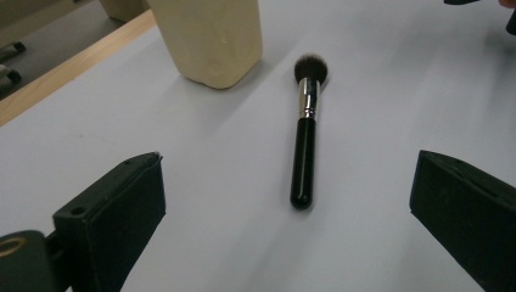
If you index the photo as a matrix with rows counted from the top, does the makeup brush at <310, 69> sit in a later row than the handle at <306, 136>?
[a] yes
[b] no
b
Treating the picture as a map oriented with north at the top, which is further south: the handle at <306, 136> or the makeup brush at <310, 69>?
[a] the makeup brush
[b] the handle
b
